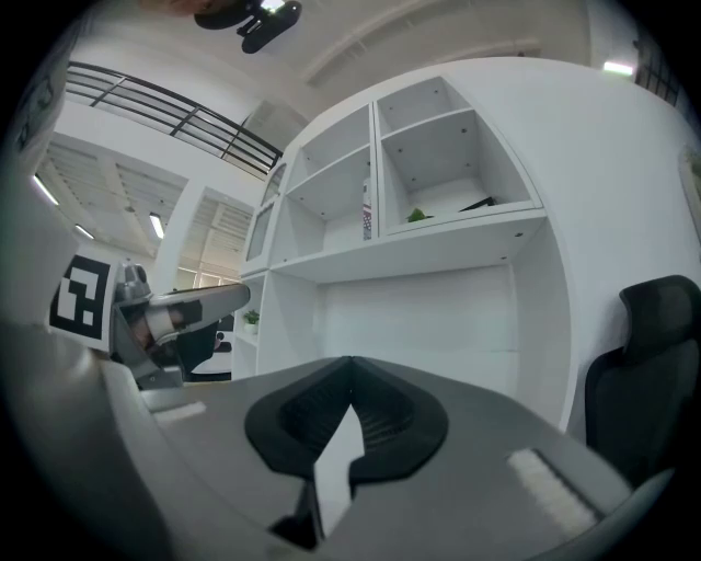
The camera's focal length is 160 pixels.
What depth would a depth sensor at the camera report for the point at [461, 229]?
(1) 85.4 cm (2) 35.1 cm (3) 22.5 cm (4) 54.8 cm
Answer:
3
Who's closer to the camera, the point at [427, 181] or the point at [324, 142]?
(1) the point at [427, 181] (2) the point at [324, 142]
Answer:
1
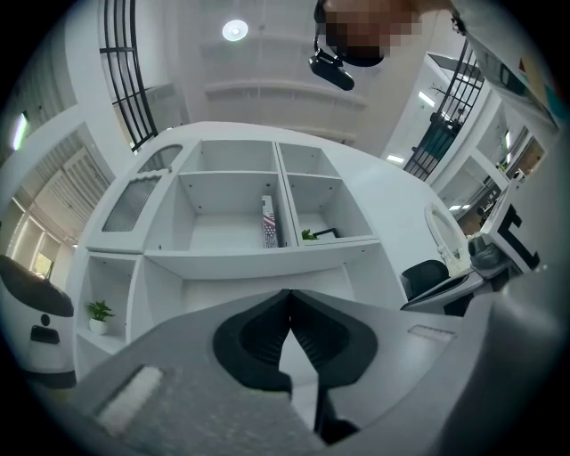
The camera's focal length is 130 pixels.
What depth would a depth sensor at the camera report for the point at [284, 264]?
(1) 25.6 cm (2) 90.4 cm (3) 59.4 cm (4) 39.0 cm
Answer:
4
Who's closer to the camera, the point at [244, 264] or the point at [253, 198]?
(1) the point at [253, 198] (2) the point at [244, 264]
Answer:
2
